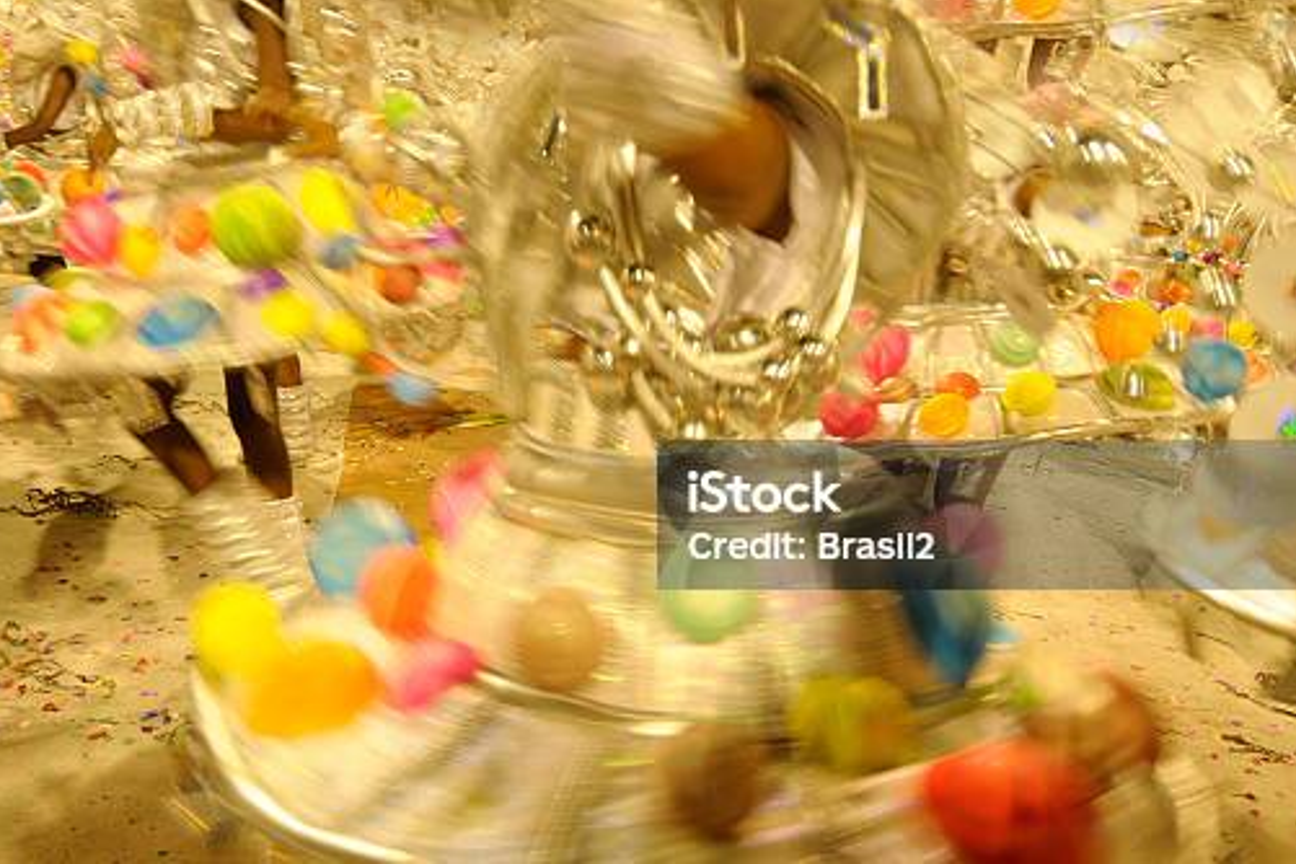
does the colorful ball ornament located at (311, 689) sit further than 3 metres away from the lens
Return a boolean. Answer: False
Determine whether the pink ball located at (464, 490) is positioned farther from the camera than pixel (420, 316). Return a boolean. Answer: False
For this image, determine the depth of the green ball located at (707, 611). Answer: 1.33 metres.
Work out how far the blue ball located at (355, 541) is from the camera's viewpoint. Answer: 1.45 metres.
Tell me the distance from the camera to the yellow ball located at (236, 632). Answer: 1.36 metres.
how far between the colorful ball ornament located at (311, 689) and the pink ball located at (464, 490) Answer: 0.27 metres.
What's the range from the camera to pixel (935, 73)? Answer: 1.31 metres.
